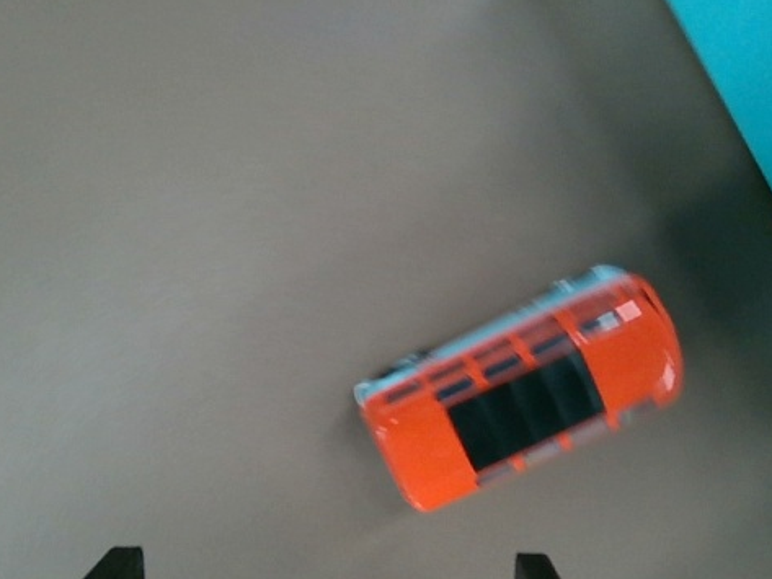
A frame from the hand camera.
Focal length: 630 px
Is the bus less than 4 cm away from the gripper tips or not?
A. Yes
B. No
B
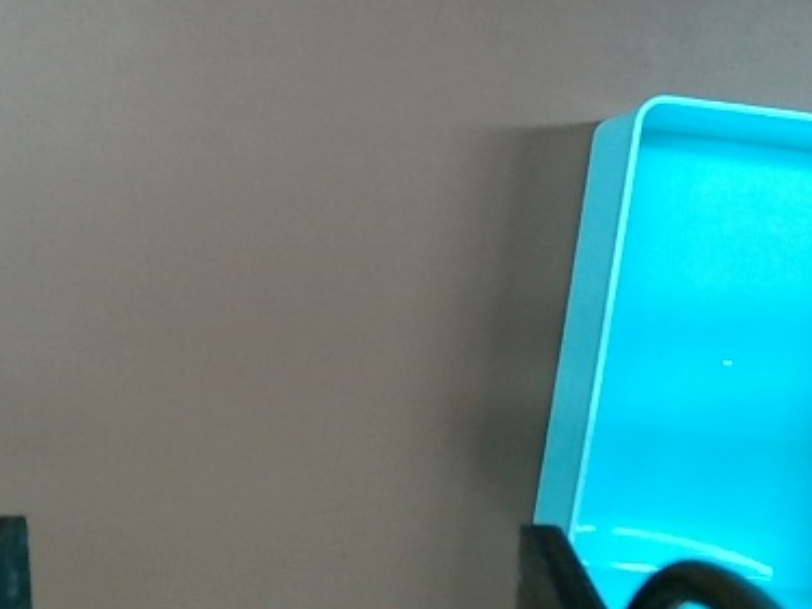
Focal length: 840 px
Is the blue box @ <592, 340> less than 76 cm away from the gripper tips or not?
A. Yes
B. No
A
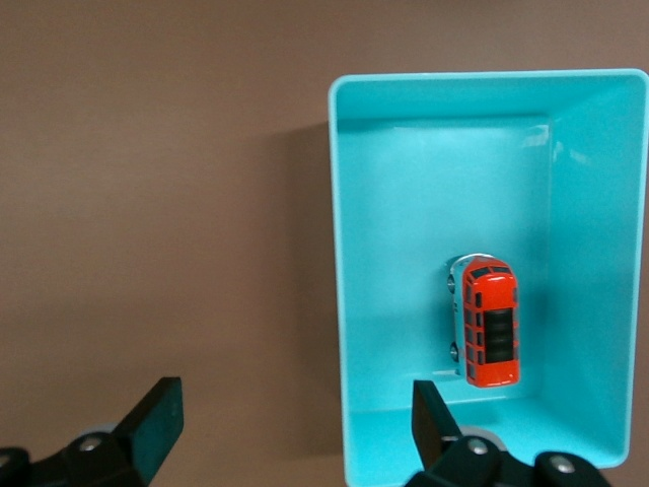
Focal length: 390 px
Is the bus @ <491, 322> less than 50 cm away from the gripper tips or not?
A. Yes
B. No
A
